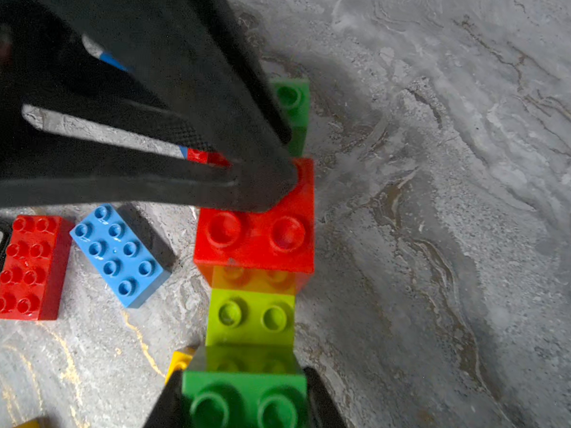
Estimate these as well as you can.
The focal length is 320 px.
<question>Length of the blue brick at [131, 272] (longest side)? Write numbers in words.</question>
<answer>Seven centimetres.</answer>
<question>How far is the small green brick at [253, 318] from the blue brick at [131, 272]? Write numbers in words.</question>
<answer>Twelve centimetres.</answer>
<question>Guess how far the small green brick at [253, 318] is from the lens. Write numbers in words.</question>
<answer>Eleven centimetres.</answer>
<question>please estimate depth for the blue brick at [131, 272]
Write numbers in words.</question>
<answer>Twenty centimetres.</answer>
